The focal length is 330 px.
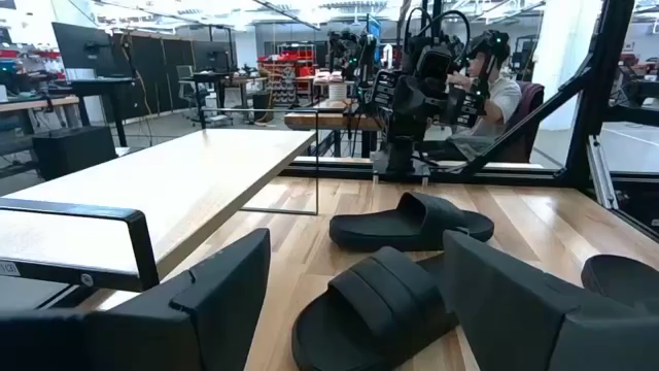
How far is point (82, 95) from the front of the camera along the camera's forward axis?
3.482 meters

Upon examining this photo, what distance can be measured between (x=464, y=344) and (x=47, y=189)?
0.398 m

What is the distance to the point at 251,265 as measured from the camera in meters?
0.087

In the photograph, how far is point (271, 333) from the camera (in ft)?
1.072

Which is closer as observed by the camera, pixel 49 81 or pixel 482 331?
pixel 482 331

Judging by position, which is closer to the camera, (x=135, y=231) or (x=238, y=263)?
(x=238, y=263)

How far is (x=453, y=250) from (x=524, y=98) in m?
0.609

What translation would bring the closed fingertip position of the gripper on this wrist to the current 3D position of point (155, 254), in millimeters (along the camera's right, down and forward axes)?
(-109, 18, 77)

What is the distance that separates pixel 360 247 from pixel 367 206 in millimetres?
164

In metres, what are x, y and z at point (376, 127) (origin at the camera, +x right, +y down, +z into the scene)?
(0.238, -0.325, 1.774)

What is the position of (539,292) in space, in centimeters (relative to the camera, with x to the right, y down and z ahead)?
(4.0, 2.0, 6.4)

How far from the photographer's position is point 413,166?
0.750 m

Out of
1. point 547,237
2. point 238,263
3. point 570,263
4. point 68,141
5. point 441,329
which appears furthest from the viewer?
point 68,141

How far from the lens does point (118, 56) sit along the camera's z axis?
3842mm

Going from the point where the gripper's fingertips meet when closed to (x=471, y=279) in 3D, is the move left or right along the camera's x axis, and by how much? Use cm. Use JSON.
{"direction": "right", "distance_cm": 2.6}

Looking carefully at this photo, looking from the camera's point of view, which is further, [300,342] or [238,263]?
[300,342]

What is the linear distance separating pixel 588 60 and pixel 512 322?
0.751 meters

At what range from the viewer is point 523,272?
0.073 meters

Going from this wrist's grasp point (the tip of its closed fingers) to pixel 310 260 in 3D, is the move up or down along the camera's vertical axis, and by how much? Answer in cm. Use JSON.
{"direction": "down", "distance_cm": 7.7}

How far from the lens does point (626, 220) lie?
55.0cm

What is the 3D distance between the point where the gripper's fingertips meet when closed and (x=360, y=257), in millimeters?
353

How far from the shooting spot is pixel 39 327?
0.034m

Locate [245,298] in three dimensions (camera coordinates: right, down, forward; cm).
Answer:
(-2.2, 2.8, 8.3)

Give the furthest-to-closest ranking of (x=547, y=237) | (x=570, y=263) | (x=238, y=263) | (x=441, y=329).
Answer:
(x=547, y=237)
(x=570, y=263)
(x=441, y=329)
(x=238, y=263)

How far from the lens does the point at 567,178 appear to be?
69.2cm

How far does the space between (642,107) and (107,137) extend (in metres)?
3.816

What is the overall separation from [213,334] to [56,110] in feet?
13.570
